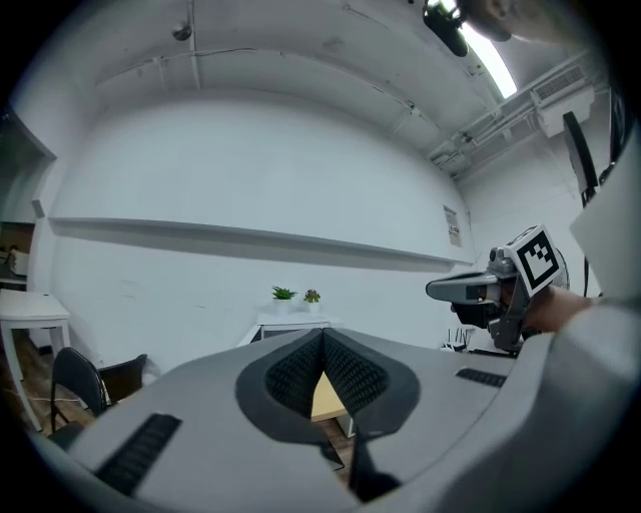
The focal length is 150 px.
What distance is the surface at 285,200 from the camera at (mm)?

941 millimeters

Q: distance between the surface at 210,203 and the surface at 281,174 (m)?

0.504 meters

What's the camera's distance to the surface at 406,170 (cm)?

149.9 centimeters

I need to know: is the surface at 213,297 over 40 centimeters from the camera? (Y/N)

Y

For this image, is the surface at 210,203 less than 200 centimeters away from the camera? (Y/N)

Y

